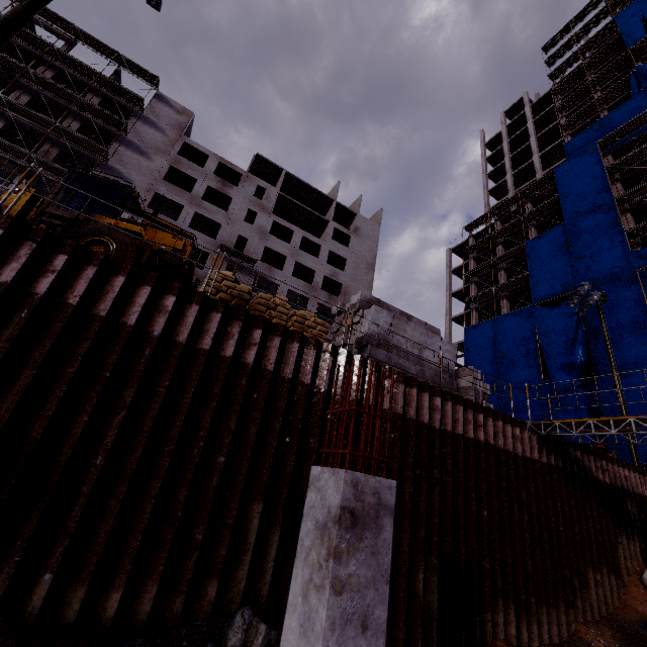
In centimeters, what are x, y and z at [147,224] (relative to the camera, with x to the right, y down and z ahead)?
(-562, -314, 1031)

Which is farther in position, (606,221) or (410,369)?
(606,221)

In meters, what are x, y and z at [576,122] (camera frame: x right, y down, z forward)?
(32.93, -26.09, 42.06)

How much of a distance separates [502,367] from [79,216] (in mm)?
34865

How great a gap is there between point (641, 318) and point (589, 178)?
16.1 metres

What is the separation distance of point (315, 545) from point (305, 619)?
0.49m

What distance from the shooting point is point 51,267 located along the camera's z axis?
19.7ft

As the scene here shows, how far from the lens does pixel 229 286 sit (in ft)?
29.1

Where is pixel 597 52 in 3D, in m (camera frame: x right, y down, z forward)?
(35.29, -34.90, 41.59)

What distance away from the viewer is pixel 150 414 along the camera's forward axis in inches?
238

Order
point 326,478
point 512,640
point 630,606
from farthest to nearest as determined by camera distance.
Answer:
point 630,606 → point 512,640 → point 326,478

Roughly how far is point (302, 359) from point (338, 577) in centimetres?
579

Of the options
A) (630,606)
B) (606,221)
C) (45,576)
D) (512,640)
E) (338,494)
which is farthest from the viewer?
(606,221)

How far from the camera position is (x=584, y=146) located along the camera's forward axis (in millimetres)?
38188

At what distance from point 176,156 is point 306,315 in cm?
3457

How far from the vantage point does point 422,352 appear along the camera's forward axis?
11.3 m

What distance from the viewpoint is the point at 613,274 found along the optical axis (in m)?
27.0

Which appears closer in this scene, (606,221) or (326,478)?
(326,478)

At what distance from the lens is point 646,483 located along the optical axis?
50.3ft

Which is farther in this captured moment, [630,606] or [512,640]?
[630,606]

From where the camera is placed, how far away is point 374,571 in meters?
2.69

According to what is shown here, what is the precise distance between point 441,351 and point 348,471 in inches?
364

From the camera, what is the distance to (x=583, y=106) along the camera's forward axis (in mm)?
40406
